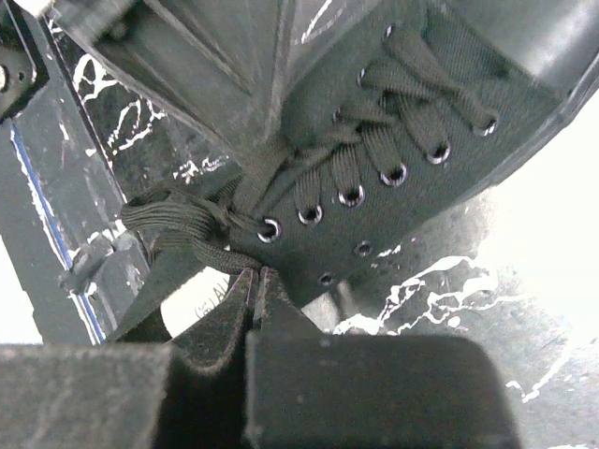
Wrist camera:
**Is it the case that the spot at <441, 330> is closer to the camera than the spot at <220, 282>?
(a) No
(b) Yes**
b

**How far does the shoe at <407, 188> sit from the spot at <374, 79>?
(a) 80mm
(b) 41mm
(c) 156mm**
b

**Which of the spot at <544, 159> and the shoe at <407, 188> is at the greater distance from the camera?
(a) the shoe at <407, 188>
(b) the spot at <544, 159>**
b

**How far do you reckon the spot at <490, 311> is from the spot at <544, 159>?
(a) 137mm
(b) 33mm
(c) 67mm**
c

